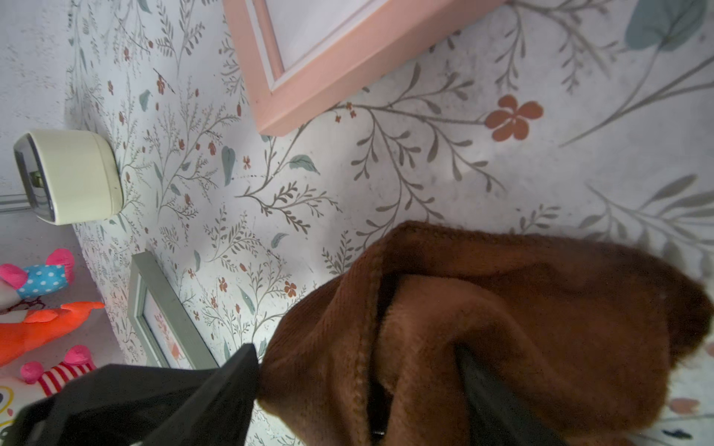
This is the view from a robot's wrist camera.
To get my fingers lined up with the rust-brown cloth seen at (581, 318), which way and how far do I move sideways (cm)? Number only. Positive means right. +8.8
What's the forward offset of the rust-brown cloth from the fingertips along the tool axis (cm)? Number only. 0.8
Up or down from the gripper's aim in the wrist cam: how far to the rust-brown cloth (cm)? Number only. Positive means down. -1.2
